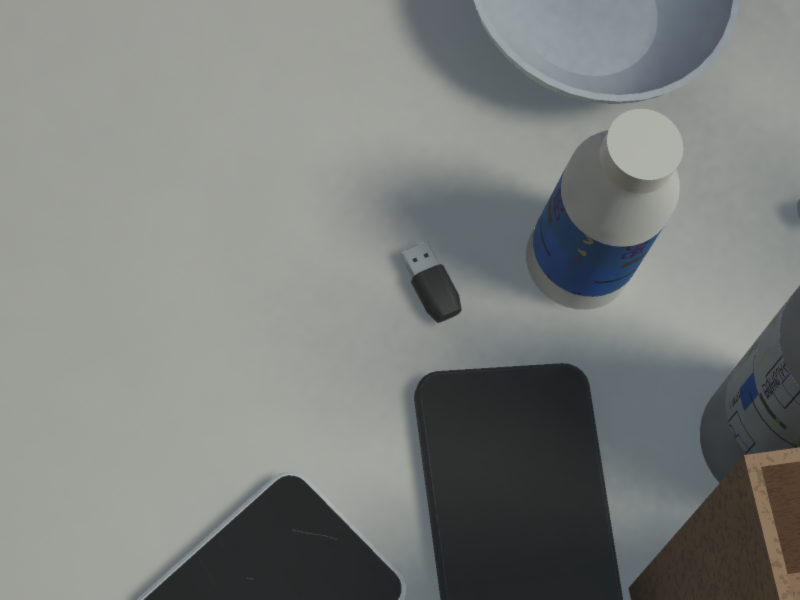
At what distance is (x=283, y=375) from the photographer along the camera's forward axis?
111.4 centimetres

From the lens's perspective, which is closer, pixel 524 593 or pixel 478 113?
pixel 524 593

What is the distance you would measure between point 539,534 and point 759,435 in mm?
98

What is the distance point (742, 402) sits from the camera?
1075 millimetres

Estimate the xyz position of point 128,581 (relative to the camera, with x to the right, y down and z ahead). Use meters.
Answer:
(-0.106, 0.110, 1.072)

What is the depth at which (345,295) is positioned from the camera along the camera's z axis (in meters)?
1.131

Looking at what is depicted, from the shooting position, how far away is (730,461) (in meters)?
1.107

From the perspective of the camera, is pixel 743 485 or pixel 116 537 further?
pixel 116 537

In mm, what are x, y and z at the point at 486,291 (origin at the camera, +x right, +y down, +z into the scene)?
(36, -4, 1142)

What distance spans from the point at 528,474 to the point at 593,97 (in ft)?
0.530

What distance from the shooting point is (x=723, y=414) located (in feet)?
3.606

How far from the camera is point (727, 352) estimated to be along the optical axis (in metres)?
1.149

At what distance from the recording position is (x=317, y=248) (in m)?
1.137

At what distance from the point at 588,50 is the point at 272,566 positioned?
0.274 metres

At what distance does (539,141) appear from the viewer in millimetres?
1172

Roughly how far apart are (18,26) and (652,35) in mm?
274
